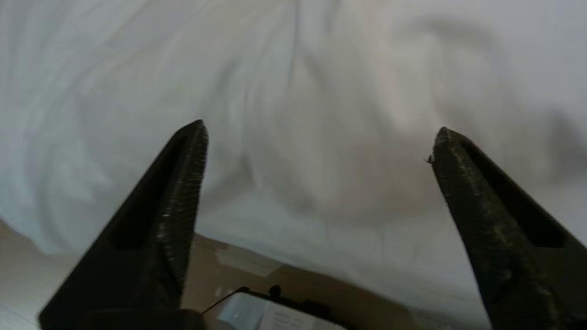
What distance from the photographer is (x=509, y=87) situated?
1.233 ft

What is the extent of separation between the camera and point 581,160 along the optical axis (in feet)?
1.090

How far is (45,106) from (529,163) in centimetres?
65.0

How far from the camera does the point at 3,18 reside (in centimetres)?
65.2

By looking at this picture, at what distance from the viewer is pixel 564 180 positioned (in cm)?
33.3

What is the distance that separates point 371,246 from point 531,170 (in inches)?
6.78

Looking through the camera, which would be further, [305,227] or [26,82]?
[26,82]

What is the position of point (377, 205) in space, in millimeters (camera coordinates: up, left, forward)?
(-44, -89, 394)

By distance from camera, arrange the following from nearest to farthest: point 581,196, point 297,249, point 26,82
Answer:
point 581,196
point 297,249
point 26,82

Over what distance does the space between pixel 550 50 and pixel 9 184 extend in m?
0.775

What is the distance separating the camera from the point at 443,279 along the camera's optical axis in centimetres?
36.8

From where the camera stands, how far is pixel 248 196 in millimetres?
446

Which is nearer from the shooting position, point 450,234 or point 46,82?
point 450,234

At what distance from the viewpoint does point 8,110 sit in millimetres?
595

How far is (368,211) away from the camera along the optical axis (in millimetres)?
397

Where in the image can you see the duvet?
(326,62)

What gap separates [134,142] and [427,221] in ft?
1.109

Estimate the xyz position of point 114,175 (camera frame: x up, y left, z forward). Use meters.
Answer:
(-0.013, 0.216, 0.438)
